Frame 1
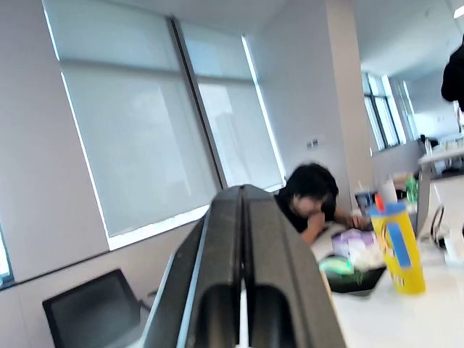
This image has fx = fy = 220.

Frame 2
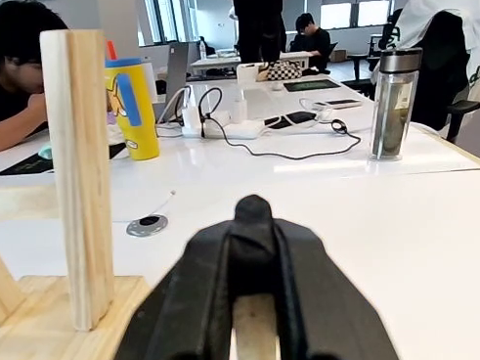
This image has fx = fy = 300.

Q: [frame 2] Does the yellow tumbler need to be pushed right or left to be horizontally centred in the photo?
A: right
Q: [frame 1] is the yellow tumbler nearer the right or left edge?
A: right
